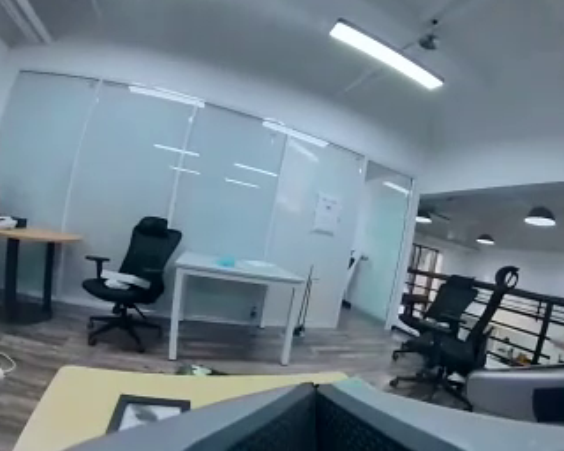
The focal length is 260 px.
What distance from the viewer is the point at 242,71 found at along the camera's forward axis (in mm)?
2965

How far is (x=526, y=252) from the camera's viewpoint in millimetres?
3189

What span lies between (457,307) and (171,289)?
301.3 centimetres

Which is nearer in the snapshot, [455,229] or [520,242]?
[520,242]

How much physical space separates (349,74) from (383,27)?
847mm

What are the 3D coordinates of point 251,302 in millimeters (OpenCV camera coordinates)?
(-355, 855, 2894)

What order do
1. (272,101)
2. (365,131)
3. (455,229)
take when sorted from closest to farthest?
1. (272,101)
2. (365,131)
3. (455,229)

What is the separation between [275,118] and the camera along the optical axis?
10.083 ft

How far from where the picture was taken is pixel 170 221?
2684 mm

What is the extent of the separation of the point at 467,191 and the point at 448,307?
1561 mm

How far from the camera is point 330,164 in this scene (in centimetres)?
328.3

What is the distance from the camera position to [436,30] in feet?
7.504

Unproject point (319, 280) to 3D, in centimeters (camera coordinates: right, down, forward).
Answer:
(46.2, 68.0, 317.6)

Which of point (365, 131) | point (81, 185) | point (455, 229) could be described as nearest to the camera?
point (81, 185)

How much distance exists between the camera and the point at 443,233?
4.359 meters

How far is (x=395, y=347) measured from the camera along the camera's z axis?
278.3cm

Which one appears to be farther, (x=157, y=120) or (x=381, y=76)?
(x=381, y=76)

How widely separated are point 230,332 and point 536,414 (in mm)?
2719

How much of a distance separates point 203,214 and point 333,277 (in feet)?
5.685

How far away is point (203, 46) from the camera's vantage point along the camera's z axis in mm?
2832

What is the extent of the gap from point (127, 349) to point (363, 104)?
12.554 ft

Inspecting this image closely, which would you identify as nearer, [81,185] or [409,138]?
[81,185]

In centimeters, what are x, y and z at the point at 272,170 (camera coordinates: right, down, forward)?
(-11.4, -63.8, 304.2)
